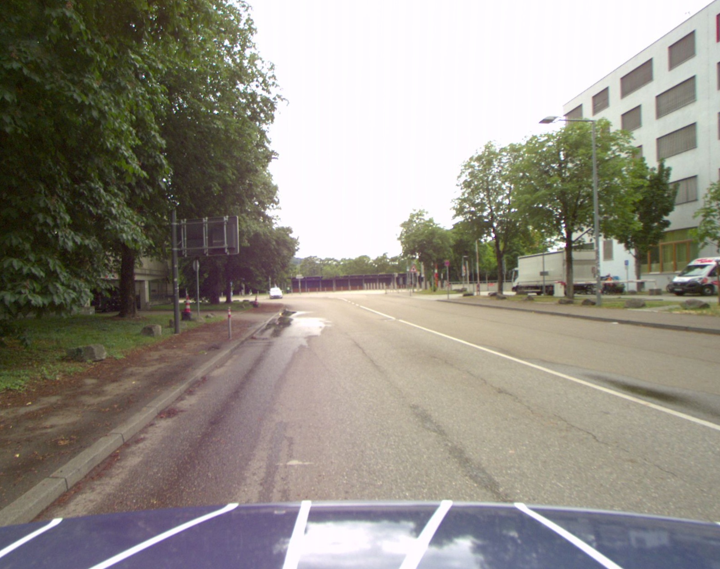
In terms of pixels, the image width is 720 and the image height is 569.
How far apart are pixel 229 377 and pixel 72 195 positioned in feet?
14.9

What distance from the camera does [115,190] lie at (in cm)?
899

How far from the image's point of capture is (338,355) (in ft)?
33.9

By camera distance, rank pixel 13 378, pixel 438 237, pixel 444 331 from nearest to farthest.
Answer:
pixel 13 378 < pixel 444 331 < pixel 438 237

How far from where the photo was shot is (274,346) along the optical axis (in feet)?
39.4

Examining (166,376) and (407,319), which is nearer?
(166,376)

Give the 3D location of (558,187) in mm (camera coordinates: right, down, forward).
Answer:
(9469, -4706, 21978)

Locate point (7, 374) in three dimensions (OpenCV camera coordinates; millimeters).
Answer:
(-6509, 1648, 6828)

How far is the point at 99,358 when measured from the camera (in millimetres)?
7893

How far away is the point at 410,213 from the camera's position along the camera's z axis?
2179 inches

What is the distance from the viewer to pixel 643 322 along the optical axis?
47.3 feet

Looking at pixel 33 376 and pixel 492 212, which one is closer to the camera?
pixel 33 376

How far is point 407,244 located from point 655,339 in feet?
125

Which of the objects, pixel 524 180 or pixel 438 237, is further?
pixel 438 237

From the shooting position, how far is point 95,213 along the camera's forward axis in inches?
304

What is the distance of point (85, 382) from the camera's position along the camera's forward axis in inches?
266

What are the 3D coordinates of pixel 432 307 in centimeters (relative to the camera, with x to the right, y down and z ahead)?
(425, 146, 2655)

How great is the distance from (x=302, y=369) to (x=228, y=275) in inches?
1380

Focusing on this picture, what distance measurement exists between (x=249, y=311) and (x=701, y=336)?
23670 mm

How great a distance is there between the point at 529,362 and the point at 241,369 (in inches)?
236

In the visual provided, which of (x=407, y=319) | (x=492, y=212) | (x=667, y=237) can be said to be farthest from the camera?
(x=667, y=237)

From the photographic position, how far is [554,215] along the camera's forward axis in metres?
23.2

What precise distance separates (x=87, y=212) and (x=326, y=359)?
5.94 m
